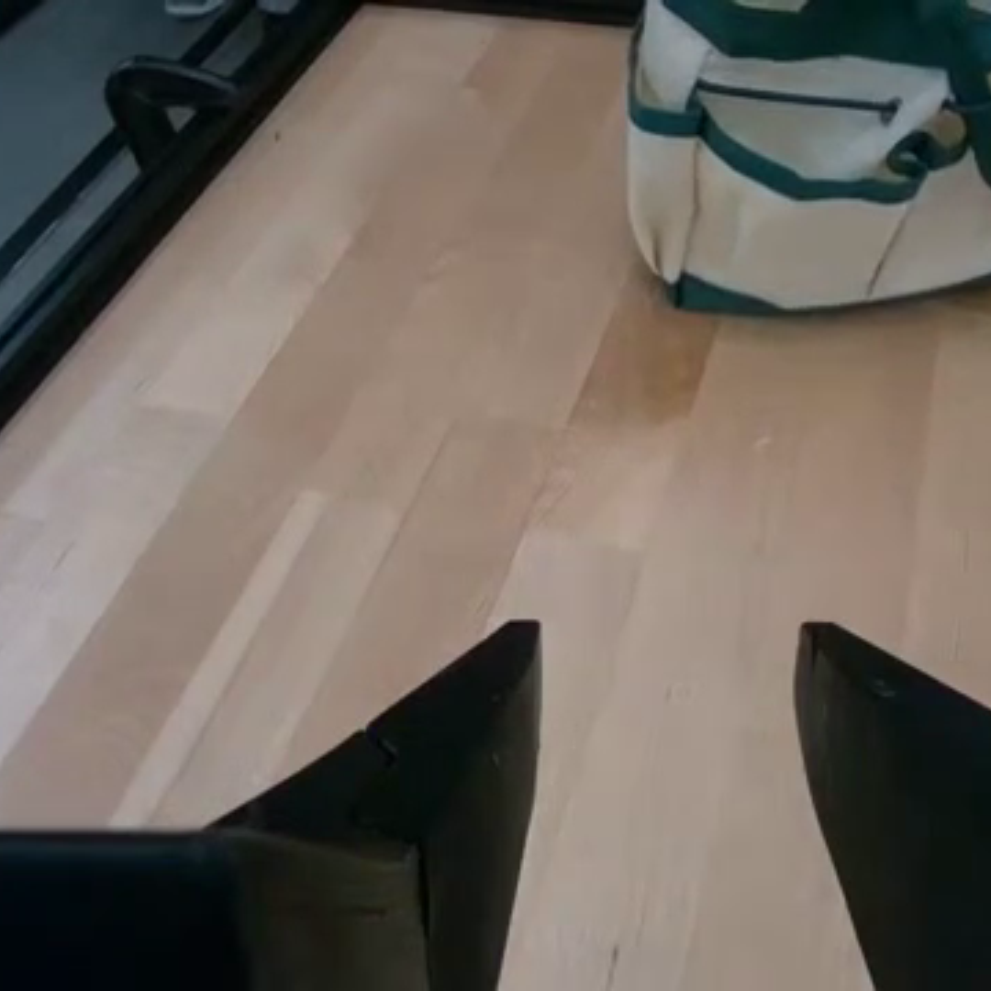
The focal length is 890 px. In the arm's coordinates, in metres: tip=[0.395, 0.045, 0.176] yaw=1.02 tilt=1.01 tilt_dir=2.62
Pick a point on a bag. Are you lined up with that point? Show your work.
Bag: pixel (871, 133)
Going straight down, the gripper lands at: (648, 963)
Gap right in the image: about 0.087 m
Gap up in the image: about 0.239 m
Image right, in the arm's axes = (cos(yaw), sin(yaw)) = (cos(1.02), sin(1.02)) = (0.523, 0.852)
Image up, in the arm's axes = (-sin(yaw), cos(yaw)) = (-0.852, 0.523)
Move = gap right * image right + gap up * image up = 0.087 * (0.523, 0.852) + 0.239 * (-0.852, 0.523) = (-0.158, 0.199) m
Goal = tip + move = (0.395, 0.045) + (-0.158, 0.199) = (0.237, 0.244) m
Length of the move = sqrt((-0.158)^2 + 0.199^2) = 0.254 m
Lined up (within 0.02 m)? 0.254 >= 0.02, so no
